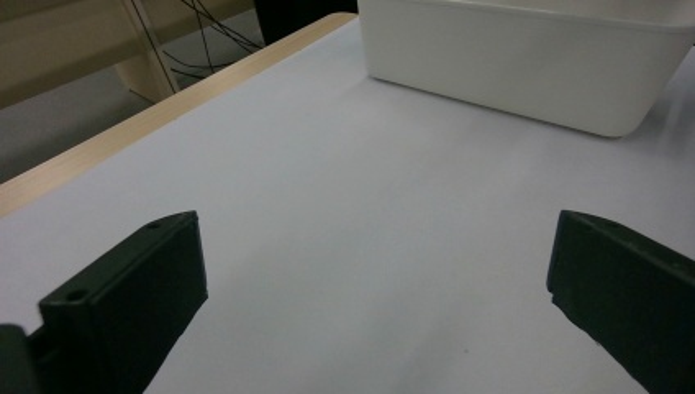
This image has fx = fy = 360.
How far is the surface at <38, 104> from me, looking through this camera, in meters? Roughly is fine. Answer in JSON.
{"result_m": 1.92}
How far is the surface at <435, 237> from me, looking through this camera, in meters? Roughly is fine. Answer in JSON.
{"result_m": 0.25}
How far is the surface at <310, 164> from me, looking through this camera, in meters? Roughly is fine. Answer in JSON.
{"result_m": 0.31}
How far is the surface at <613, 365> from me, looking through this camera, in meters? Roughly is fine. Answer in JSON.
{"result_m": 0.18}
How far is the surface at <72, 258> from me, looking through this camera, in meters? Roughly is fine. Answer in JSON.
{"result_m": 0.25}
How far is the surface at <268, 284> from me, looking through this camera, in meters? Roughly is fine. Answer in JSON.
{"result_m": 0.23}
